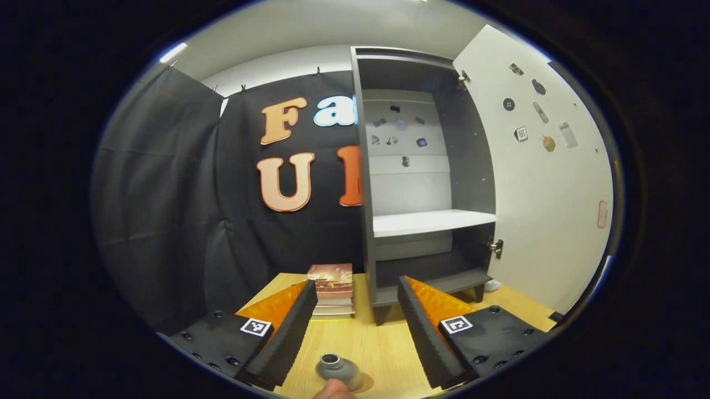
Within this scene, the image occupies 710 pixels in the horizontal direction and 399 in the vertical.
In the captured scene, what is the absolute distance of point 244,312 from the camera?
76mm

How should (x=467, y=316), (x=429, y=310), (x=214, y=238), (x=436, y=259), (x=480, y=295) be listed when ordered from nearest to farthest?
(x=467, y=316)
(x=429, y=310)
(x=480, y=295)
(x=436, y=259)
(x=214, y=238)

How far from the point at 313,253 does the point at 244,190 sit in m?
0.554

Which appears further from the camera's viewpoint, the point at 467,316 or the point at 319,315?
the point at 319,315

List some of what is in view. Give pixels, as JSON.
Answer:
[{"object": "silver metal bottle", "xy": [336, 369]}, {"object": "round coaster", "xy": [359, 382]}]

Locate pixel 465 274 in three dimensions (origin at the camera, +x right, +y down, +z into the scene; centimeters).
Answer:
(32.5, 23.4, 40.4)

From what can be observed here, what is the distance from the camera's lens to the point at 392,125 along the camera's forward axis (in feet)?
2.138

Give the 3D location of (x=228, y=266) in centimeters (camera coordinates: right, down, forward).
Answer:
(-68.9, 39.6, 73.5)

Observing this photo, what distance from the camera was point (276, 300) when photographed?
10.0cm

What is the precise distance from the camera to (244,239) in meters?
0.831

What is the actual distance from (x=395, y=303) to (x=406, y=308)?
1.020 ft

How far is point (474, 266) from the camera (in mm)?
427

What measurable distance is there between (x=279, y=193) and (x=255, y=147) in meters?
0.349

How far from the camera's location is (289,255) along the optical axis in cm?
84.5

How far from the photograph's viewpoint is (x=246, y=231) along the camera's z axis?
0.845 meters

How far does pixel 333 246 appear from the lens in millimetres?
829

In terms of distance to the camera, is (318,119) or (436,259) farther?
(318,119)

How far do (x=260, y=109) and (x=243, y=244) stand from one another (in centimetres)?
92.3
